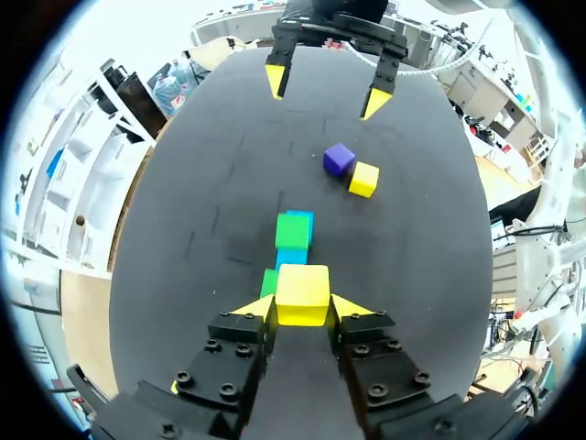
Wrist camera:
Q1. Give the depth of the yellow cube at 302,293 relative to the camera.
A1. 10.4 cm.

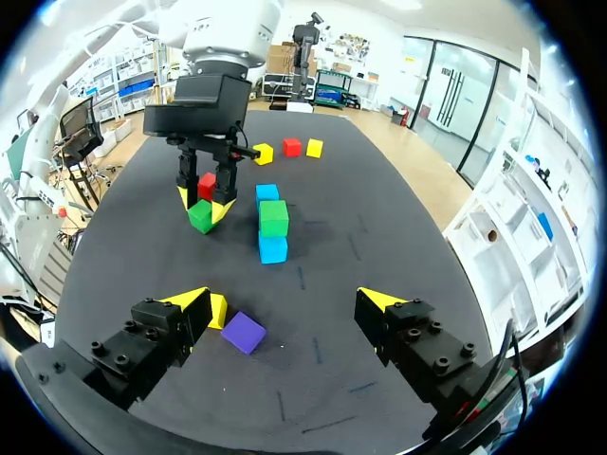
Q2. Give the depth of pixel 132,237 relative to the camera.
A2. 23.3 cm.

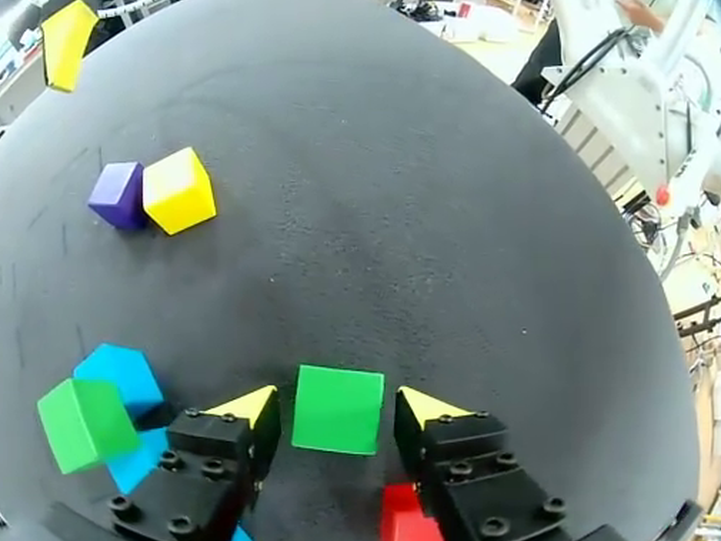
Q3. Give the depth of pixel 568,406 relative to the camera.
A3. 12.7 cm.

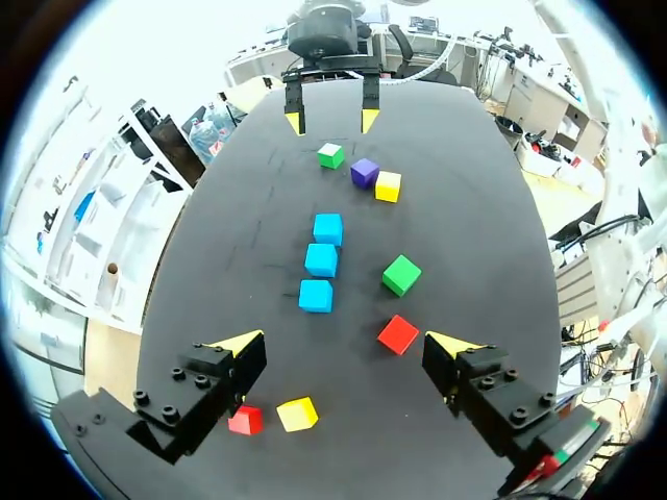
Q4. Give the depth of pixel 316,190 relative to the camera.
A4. 33.2 cm.

